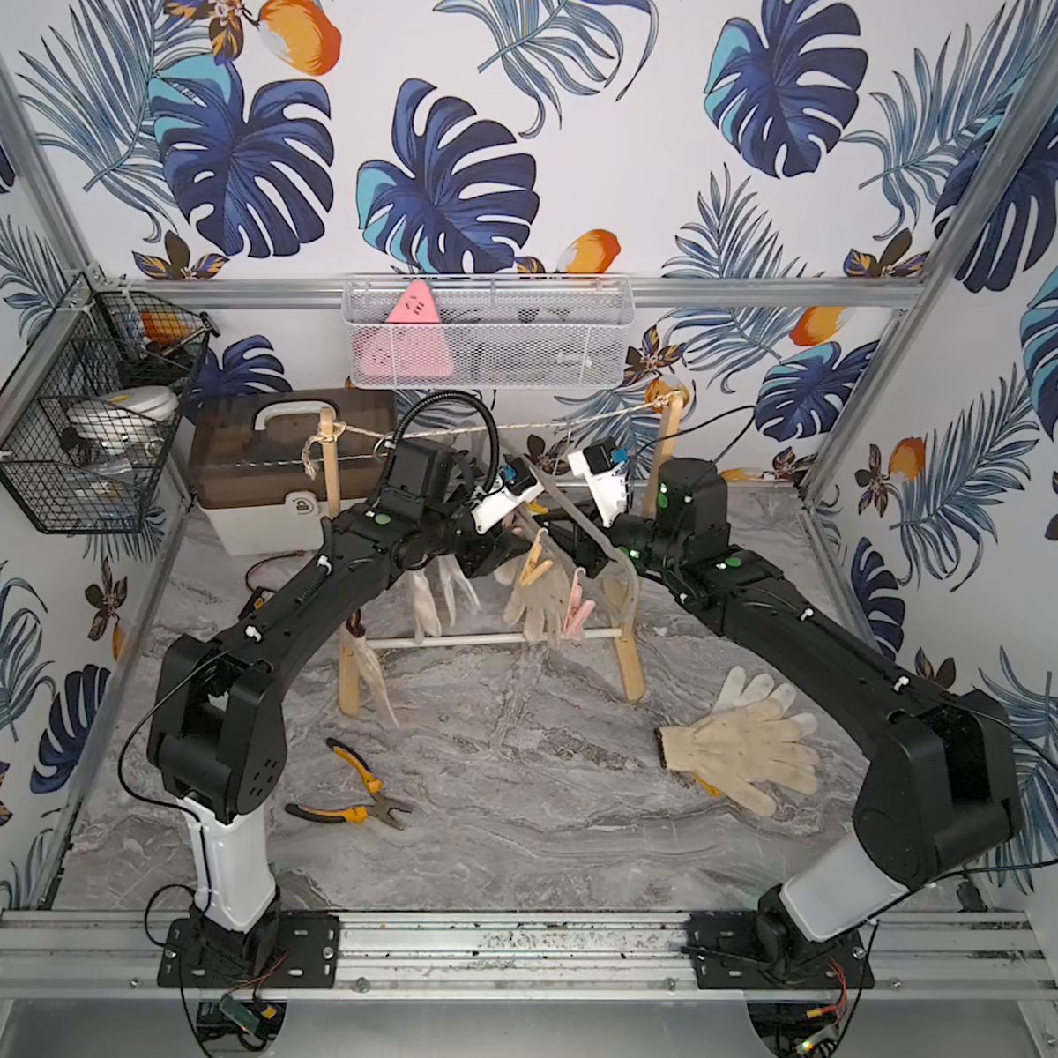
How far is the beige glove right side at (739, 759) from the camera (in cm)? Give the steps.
Endpoints: (725, 710), (753, 808)
Physical size ≈ 13.1 cm
Apparent size = √((753 − 725)² + (808 − 710)²) = 102 px
Focal length ≈ 660 px
Depth = focal length × physical size ÷ apparent size = 660 × 13.1 ÷ 102 = 84.8 cm
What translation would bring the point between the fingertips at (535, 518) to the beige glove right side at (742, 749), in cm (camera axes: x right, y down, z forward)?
29.5, 31.1, 9.6
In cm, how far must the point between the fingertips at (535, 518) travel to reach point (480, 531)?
8.5
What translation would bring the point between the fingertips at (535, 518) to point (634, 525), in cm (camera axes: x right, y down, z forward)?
9.9, 1.3, -8.7
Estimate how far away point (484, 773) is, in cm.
89.5
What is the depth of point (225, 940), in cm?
64.4
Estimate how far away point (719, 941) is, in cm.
76.5
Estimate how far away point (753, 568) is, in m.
0.633
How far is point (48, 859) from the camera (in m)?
0.875
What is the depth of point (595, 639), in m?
1.029
